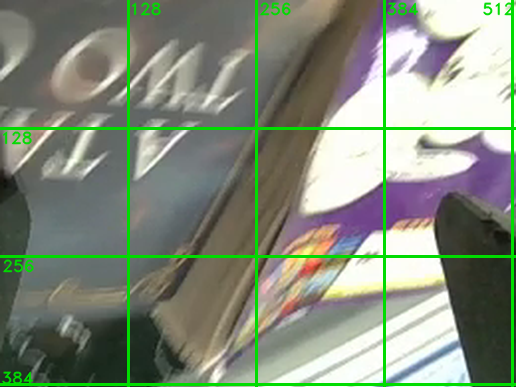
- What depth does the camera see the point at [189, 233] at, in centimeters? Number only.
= 18
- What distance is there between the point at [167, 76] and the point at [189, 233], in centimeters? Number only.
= 5
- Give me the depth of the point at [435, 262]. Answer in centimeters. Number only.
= 27
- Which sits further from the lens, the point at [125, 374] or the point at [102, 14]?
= point at [125, 374]
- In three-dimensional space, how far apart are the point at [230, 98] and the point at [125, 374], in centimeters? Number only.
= 13
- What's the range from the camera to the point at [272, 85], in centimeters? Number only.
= 16
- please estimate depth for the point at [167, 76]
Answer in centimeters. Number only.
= 15
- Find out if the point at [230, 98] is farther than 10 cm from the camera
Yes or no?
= yes
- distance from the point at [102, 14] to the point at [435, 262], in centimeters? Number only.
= 18
